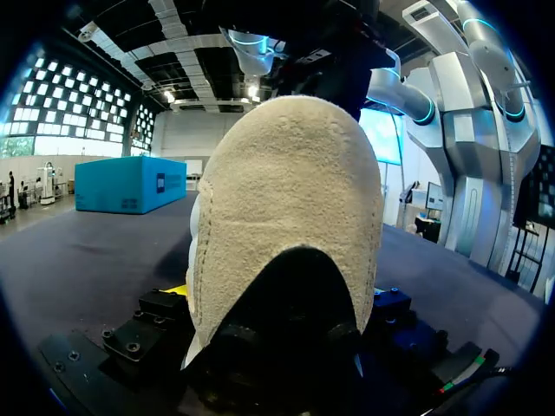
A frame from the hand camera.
Operator: the depth at pixel (414, 132)?
Robot: 0.51 m
Operator: What is the Euclidean distance between pixel (145, 127) and pixel (184, 164)?
Robot: 6.89 m
Operator: I want to know how far pixel (407, 187) is from the camera.
Robot: 2.53 m
